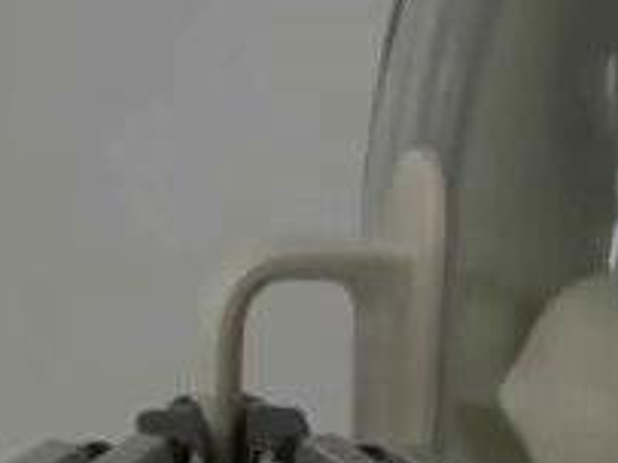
### The surface at 31,364 — depth, in inches?
It's about 19.4 inches away.

### Say how far the surface at 242,53 is from the surface at 312,290. Use inches.
~4.9 inches

### depth from camera for the surface at 242,53
Use inches.
Close to 19.5 inches.

### Tell me how far into the scene the surface at 10,394 sits, measured from the camera. Use inches.
Its depth is about 19.4 inches.

### Between the surface at 31,364 and the surface at 71,153, what's the distance, in inches?
They're about 4.2 inches apart.

### Need depth of the surface at 95,229 from the camera. Use inches.
It's roughly 19.3 inches from the lens.

